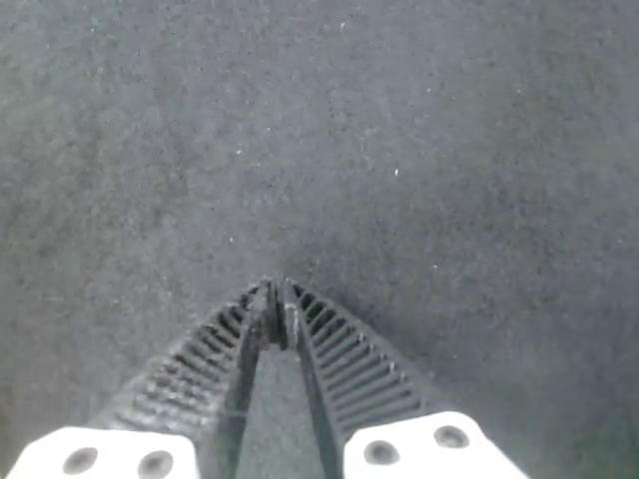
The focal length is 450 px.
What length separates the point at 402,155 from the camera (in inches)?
5.50

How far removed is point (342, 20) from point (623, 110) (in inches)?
3.57

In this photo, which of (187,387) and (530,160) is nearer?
(187,387)

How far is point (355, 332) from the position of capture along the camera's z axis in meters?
0.103

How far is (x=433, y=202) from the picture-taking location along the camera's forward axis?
5.48 inches

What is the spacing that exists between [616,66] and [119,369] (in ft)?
0.587

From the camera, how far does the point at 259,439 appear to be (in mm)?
138

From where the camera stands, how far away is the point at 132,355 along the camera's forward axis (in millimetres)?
140

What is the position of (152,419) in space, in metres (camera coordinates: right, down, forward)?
(-0.028, 0.033, 0.080)

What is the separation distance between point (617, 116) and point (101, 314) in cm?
17.0

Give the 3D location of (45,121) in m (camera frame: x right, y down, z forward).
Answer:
(-0.083, -0.035, 0.141)

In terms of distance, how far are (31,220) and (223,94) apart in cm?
7.1

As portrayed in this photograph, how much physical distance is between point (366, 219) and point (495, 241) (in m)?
0.040

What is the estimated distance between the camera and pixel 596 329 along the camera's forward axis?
13.8 centimetres

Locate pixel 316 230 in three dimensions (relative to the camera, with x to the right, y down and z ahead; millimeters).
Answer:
(1, -1, 139)

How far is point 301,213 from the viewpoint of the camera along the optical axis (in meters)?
0.140

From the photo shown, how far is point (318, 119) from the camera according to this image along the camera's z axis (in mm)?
140

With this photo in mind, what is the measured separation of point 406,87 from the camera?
0.140m
